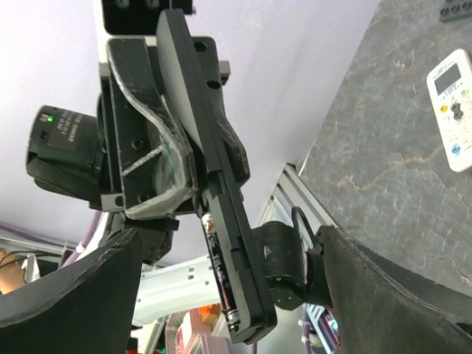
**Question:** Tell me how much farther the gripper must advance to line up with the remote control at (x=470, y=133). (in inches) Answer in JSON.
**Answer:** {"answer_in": 7.4}

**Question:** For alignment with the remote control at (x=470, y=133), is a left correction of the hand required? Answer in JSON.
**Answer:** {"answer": false}

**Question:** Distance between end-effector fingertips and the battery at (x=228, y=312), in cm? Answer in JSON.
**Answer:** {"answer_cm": 2.8}

